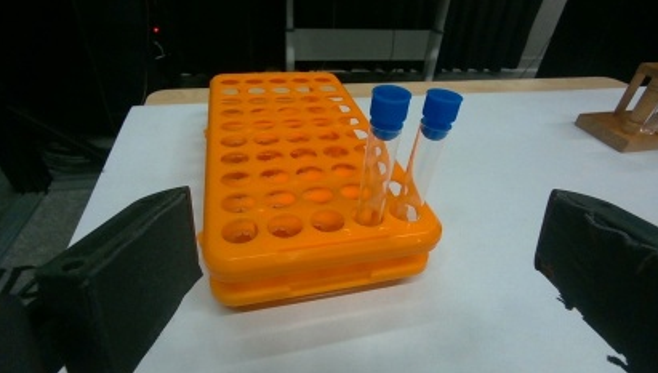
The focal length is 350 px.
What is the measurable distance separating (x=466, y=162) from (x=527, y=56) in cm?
275.6

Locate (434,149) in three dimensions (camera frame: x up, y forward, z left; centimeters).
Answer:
(1.8, 16.8, -5.1)

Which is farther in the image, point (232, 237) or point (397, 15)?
point (397, 15)

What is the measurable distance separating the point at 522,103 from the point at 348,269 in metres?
0.405

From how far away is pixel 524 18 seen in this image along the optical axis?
233.1 cm

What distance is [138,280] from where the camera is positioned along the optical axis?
66 mm

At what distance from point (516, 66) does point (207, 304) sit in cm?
293.0

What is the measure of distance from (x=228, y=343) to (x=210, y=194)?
80mm

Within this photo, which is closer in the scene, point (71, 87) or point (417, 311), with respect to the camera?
point (417, 311)

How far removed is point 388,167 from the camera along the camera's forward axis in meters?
0.164

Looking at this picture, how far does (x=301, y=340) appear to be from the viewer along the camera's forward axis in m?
0.180

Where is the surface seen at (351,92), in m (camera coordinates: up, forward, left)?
(0.137, 0.503, -0.033)

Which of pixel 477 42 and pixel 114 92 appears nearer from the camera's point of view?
pixel 114 92

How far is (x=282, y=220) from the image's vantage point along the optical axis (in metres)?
0.186

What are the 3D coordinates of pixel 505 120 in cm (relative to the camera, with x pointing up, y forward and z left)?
(7.9, 41.4, -21.2)

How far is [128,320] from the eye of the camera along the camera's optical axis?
2.48 inches

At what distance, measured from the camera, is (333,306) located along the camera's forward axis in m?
0.197

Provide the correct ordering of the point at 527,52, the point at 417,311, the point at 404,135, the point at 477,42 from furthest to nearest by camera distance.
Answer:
the point at 527,52 > the point at 477,42 > the point at 404,135 > the point at 417,311

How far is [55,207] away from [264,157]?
123.9 centimetres

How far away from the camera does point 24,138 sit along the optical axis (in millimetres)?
1112

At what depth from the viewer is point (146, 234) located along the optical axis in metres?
0.069

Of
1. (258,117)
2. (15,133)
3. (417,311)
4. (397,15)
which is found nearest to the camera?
(417,311)

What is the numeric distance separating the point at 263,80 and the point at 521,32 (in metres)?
2.664
